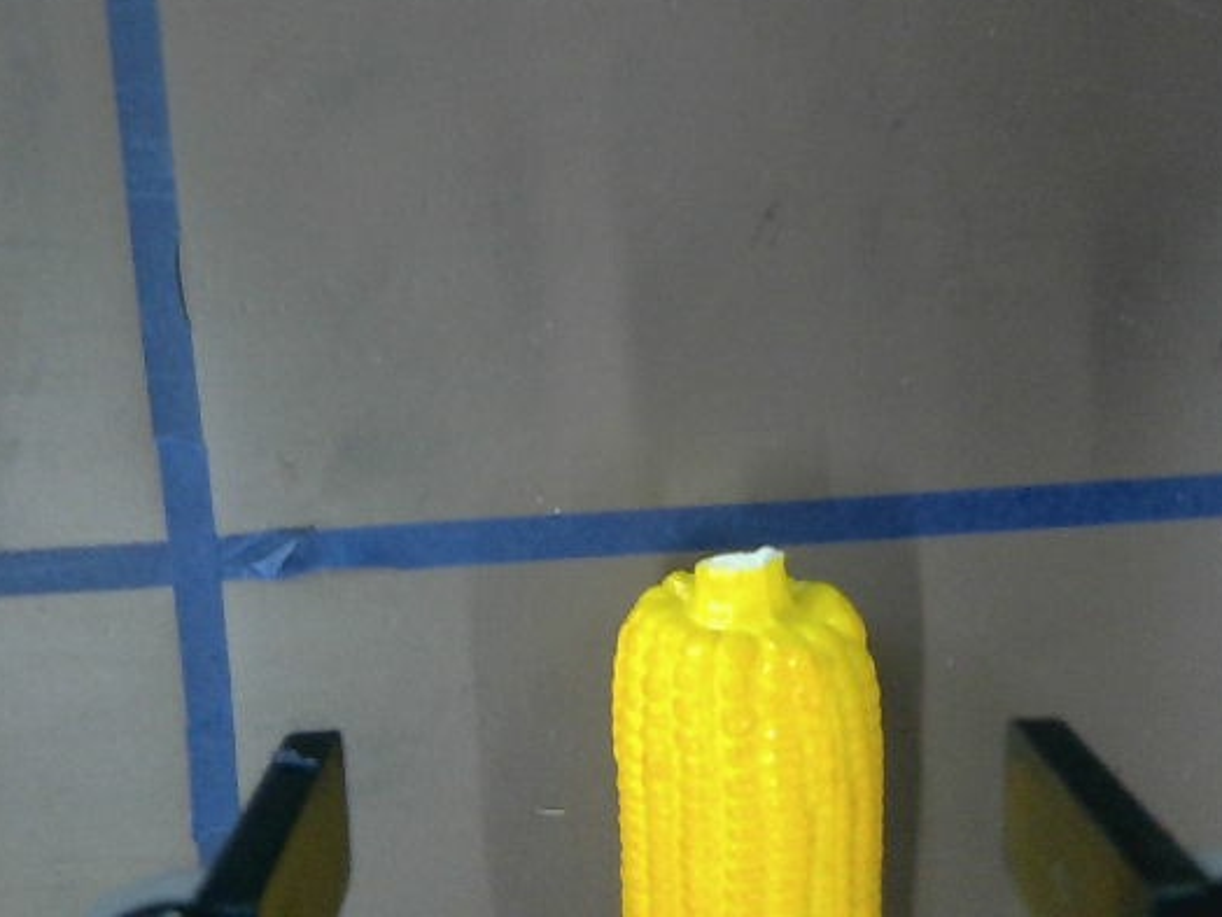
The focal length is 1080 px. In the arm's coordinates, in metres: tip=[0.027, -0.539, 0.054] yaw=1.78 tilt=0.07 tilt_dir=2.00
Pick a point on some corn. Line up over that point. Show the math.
Corn: at (747, 684)
Going straight down, the gripper lands at: (641, 655)
Error right in the picture: about 0.018 m
Error up in the picture: about -0.003 m
Picture right, in the arm's axes = (cos(yaw), sin(yaw)) = (cos(1.78), sin(1.78)) = (-0.208, 0.978)
Picture up, in the arm's axes = (-sin(yaw), cos(yaw)) = (-0.978, -0.208)
Move = error right * picture right + error up * picture up = 0.018 * (-0.208, 0.978) + (-0.003) * (-0.978, -0.208) = (-0.001, 0.018) m
Goal = tip + move = (0.027, -0.539) + (-0.001, 0.018) = (0.026, -0.521) m
Length of the move = sqrt((-0.001)^2 + 0.018^2) = 0.018 m
Lined up already (within 0.02 m)? 0.018 < 0.02, so yes
